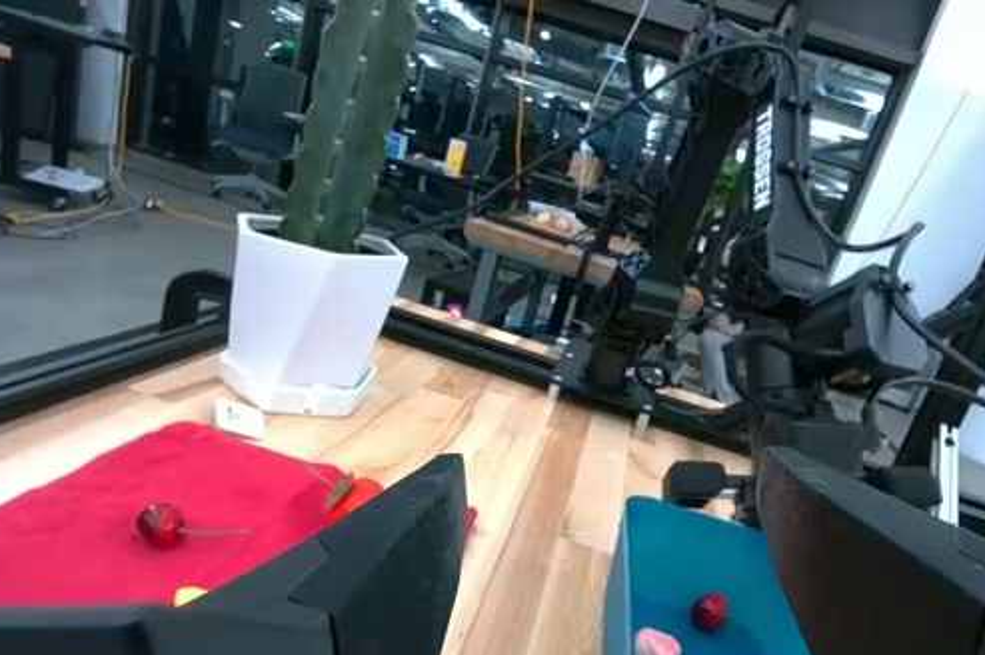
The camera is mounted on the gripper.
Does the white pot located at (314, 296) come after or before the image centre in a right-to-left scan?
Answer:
after
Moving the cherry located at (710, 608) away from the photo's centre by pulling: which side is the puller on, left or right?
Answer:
right
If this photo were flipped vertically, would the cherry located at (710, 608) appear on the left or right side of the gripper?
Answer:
right
